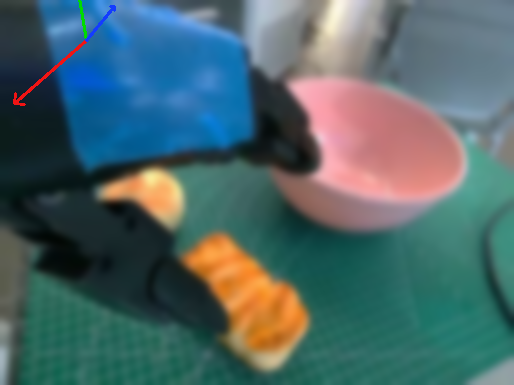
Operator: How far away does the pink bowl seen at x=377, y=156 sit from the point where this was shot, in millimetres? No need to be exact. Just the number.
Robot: 387
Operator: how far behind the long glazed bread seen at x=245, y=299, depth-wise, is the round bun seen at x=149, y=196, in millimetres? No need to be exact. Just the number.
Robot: 56
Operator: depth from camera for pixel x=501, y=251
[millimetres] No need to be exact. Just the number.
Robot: 333
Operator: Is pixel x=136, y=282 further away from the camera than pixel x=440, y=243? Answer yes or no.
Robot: no
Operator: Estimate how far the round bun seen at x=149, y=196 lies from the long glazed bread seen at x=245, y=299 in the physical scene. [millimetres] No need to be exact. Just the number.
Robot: 127
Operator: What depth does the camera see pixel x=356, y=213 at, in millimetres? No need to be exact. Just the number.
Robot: 258
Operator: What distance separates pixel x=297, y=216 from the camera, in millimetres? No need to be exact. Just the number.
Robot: 342
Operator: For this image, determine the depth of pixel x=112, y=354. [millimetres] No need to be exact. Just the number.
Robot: 231
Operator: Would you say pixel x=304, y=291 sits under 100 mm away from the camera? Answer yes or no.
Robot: no
